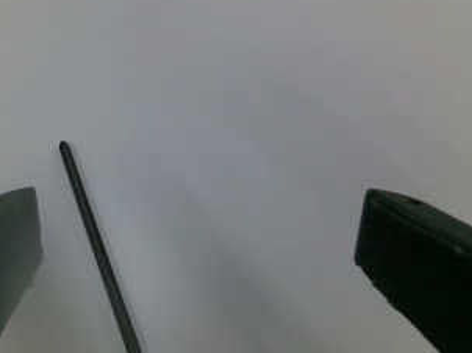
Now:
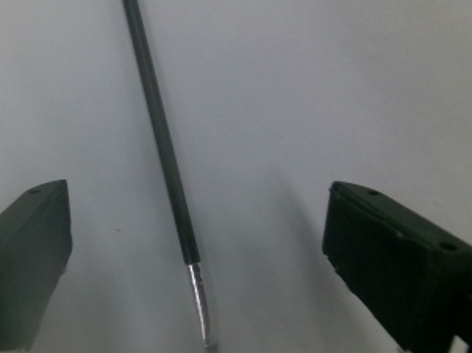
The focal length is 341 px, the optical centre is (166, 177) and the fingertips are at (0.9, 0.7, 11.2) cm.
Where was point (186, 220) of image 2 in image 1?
[122, 310]
